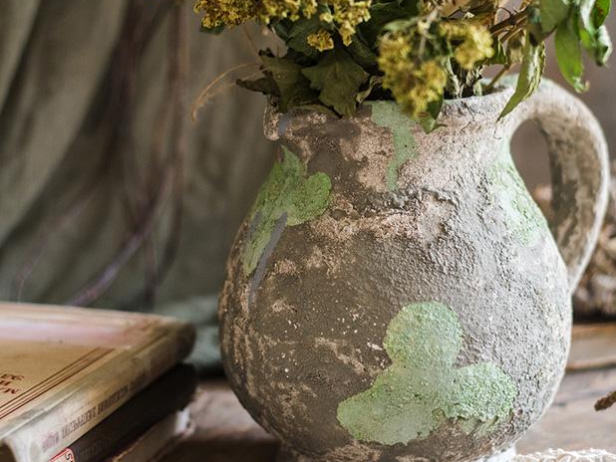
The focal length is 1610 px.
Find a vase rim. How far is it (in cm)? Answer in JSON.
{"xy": [363, 113], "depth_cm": 88.2}
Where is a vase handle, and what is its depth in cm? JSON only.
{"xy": [572, 170], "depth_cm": 101.4}
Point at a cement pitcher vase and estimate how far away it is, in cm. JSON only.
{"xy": [408, 284], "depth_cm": 87.7}
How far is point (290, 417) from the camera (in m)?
0.90
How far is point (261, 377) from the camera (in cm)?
89.6
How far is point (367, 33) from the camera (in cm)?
88.0
